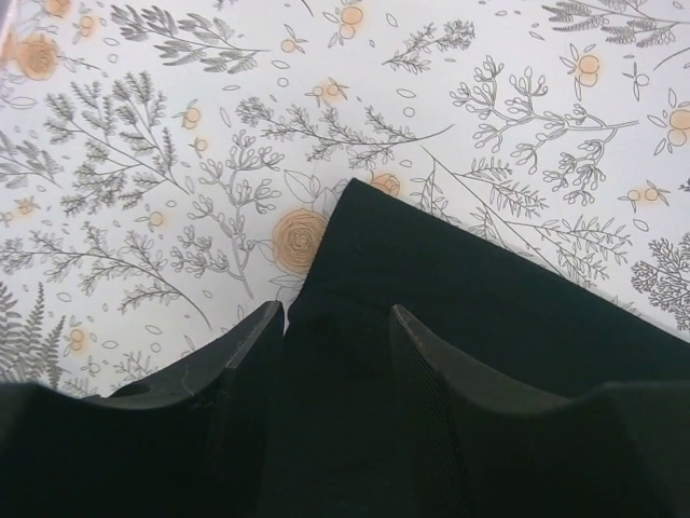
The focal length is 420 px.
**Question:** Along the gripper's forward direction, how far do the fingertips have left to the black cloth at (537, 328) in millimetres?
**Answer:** 41 millimeters

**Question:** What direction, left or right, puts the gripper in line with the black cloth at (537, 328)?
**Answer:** right

